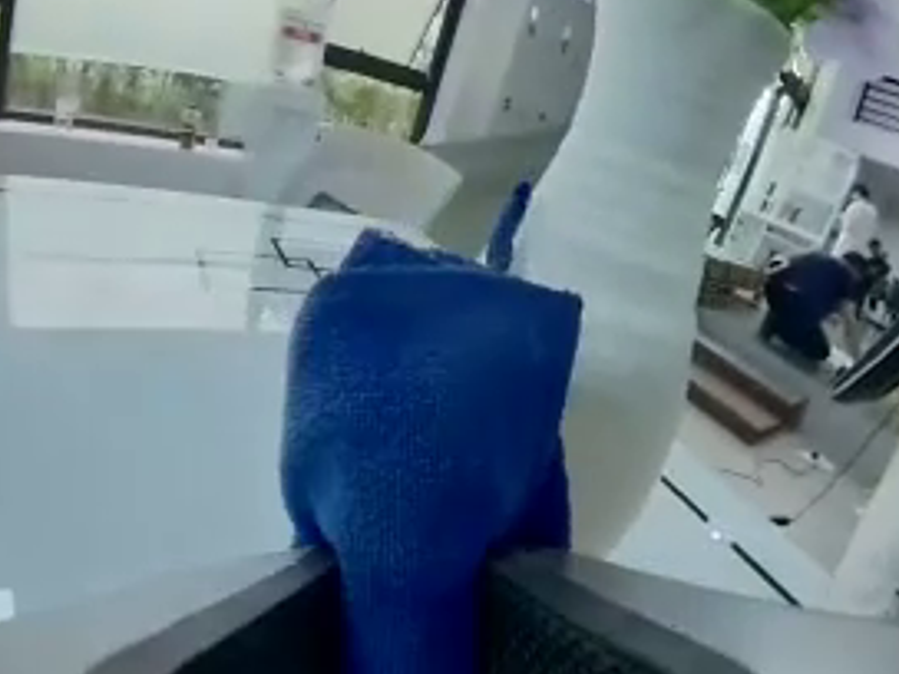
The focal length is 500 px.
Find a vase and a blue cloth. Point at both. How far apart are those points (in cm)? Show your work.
Vase: pixel (682, 54), depth ~ 11.1 cm
Blue cloth: pixel (431, 365), depth ~ 9.8 cm
Offset across the image ~ 10.1 cm
Depth offset = 11.1 - 9.8 = 1.3 cm
Distance = sqrt(offset across the image**2 + depth offset**2) = sqrt(10.1**2 + 1.3**2) = 10.2 cm
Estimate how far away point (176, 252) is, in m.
0.37
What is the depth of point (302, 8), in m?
2.21
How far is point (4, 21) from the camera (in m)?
1.96
